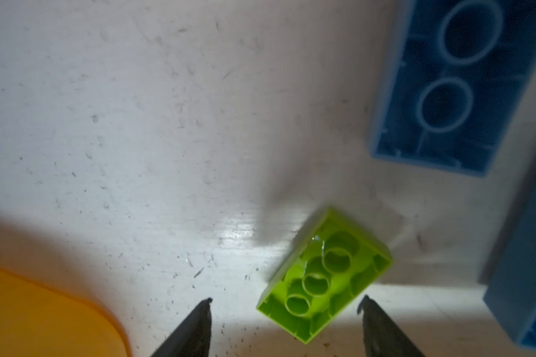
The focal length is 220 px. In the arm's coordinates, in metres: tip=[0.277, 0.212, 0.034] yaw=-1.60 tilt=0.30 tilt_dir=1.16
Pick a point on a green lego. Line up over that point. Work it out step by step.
Green lego: at (334, 263)
Where the gripper would land: (292, 290)
Offset right in the picture ~ 0.018 m
Offset up in the picture ~ 0.018 m
Picture right, in the arm's axes = (cos(yaw), sin(yaw)) = (cos(-1.60), sin(-1.60)) = (-0.029, -1.000)
Picture up, in the arm's axes = (-sin(yaw), cos(yaw)) = (1.000, -0.029)
Move = offset right * picture right + offset up * picture up = 0.018 * (-0.029, -1.000) + 0.018 * (1.000, -0.029) = (0.017, -0.019) m
Goal = tip + move = (0.277, 0.212) + (0.017, -0.019) = (0.294, 0.193) m
Distance to move = sqrt(0.017**2 + (-0.019)**2) = 0.025 m
Lined up to begin with (within 0.02 m)? 0.025 >= 0.02, so no
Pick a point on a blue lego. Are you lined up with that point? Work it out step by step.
Blue lego: at (466, 48)
Where the gripper would land: (292, 290)
Offset right in the picture ~ 0.047 m
Offset up in the picture ~ 0.092 m
Picture right, in the arm's axes = (cos(yaw), sin(yaw)) = (cos(-1.60), sin(-1.60)) = (-0.029, -1.000)
Picture up, in the arm's axes = (-sin(yaw), cos(yaw)) = (1.000, -0.029)
Move = offset right * picture right + offset up * picture up = 0.047 * (-0.029, -1.000) + 0.092 * (1.000, -0.029) = (0.091, -0.050) m
Goal = tip + move = (0.277, 0.212) + (0.091, -0.050) = (0.368, 0.162) m
Distance to move = sqrt(0.091**2 + (-0.050)**2) = 0.104 m
Lined up (within 0.02 m)? 0.104 >= 0.02, so no
